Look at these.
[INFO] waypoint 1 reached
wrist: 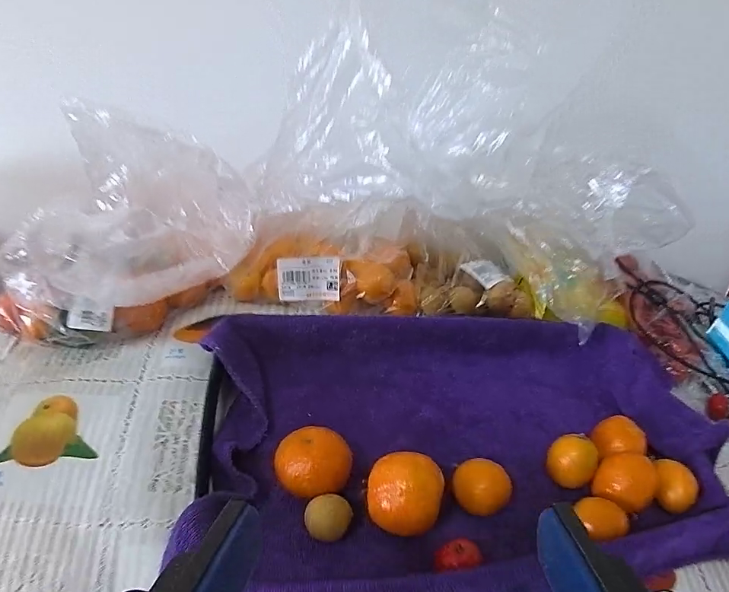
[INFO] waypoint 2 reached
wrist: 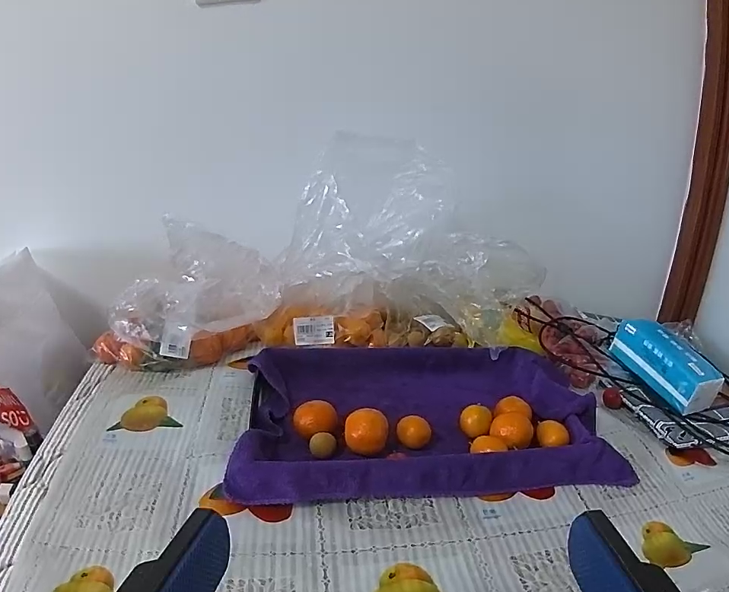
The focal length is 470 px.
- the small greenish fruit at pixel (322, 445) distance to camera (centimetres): 41
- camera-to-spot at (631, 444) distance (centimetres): 45
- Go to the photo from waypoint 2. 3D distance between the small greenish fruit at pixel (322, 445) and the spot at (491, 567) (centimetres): 19
